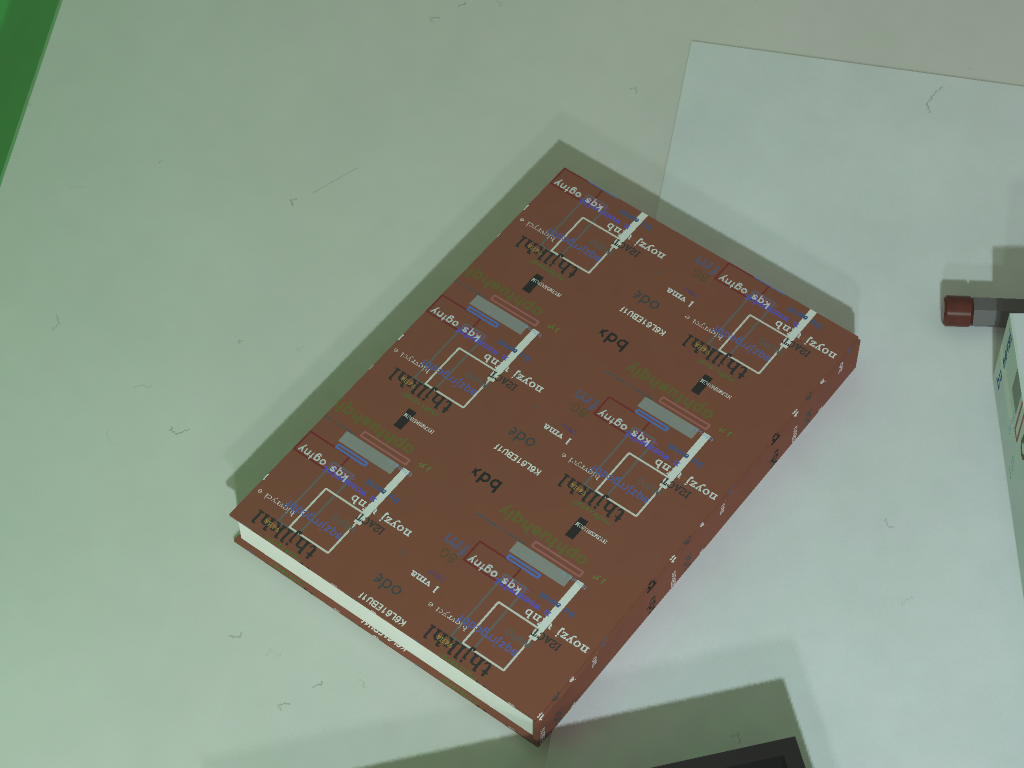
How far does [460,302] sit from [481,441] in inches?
2.22

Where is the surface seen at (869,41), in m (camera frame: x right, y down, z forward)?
(0.132, -0.126, 0.946)

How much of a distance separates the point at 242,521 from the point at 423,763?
0.318ft

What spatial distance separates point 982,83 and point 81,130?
32.7 centimetres

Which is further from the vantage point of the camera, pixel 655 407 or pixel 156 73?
pixel 156 73

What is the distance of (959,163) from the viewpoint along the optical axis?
35.90 inches

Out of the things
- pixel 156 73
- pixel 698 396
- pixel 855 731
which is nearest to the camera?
pixel 855 731

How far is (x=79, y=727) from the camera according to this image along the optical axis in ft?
2.58

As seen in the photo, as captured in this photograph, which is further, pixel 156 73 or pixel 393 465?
pixel 156 73

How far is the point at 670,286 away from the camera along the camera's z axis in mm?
860

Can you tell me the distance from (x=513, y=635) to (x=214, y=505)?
11.4 centimetres

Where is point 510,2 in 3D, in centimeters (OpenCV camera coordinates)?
(-0.1, -14.2, 95.8)

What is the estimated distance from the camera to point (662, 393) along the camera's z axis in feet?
2.74

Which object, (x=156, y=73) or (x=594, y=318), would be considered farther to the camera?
(x=156, y=73)

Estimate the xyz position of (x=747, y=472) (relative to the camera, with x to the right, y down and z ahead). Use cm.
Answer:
(7.5, 2.8, 81.8)

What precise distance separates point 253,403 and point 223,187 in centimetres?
9.4

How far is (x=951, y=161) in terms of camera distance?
0.91 meters

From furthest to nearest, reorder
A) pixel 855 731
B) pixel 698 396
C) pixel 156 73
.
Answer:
pixel 156 73
pixel 698 396
pixel 855 731

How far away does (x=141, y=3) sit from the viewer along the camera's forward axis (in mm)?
959

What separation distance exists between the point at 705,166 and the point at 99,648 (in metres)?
0.28

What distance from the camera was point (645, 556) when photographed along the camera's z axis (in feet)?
2.62

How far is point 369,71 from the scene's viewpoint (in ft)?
3.08

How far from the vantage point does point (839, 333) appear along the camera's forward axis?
0.85 metres
